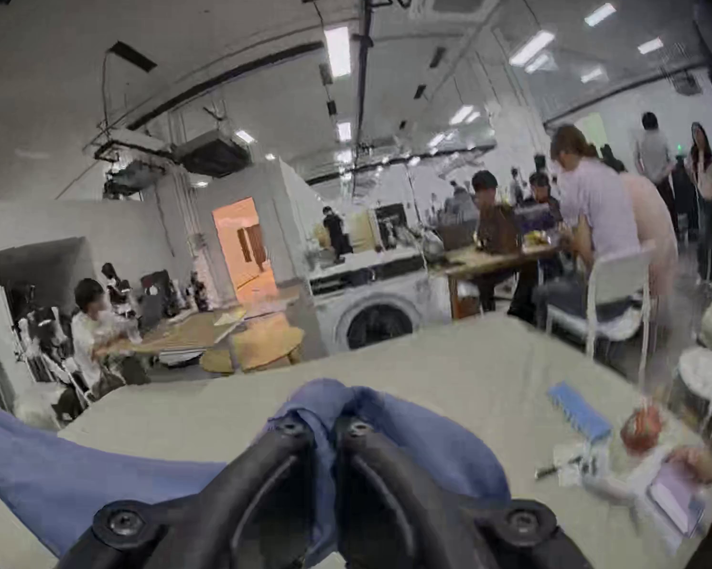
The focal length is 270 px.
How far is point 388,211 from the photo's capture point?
7710 mm

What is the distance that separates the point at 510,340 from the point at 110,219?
6230 millimetres

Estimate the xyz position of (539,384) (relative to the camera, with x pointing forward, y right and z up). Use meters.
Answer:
(0.586, 0.493, -0.253)

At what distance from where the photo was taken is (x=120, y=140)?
8.555 ft

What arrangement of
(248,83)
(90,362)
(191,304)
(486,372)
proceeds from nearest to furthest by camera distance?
(486,372), (90,362), (191,304), (248,83)

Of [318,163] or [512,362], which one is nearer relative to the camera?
[512,362]

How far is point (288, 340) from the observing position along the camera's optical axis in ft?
5.96

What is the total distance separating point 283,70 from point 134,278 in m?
5.69

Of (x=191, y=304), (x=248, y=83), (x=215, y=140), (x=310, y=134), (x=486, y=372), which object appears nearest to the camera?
(x=486, y=372)

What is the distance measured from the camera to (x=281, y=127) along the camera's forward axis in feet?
21.88

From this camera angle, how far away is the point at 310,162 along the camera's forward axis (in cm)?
707.2

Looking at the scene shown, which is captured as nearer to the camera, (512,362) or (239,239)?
(512,362)

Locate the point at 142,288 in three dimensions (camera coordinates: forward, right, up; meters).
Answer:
(4.303, -4.256, -0.032)

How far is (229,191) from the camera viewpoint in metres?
5.79

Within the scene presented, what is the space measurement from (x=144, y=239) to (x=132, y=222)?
0.48 metres

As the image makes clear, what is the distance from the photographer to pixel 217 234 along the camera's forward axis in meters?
5.91

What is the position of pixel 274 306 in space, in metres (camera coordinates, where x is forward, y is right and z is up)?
(4.836, -1.497, -0.408)

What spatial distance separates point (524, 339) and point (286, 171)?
6519 millimetres

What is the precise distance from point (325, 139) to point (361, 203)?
2118 mm

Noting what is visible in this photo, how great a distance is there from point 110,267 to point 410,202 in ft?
24.33

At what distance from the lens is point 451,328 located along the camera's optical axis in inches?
42.70

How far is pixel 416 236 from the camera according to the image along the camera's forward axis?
5.177 feet

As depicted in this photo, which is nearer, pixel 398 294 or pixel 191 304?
pixel 398 294
